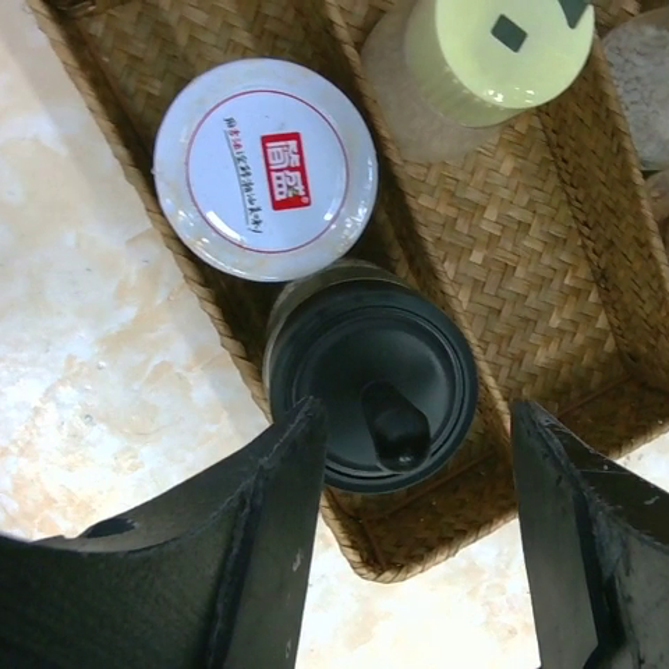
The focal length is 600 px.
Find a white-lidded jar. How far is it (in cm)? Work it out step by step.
Pixel: (265, 160)
Edge pixels: (154, 170), (377, 170)
Apparent size = 377 - 154 = 223 px
Physical size ≈ 6.1 cm
Distance = focal length × physical size / apparent size = 600 × 6.1 / 223 = 16.4 cm
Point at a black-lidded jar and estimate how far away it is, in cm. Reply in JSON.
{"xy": [368, 349], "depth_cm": 16.8}
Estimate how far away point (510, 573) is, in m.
0.33
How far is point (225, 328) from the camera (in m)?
0.21
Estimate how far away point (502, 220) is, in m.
0.29
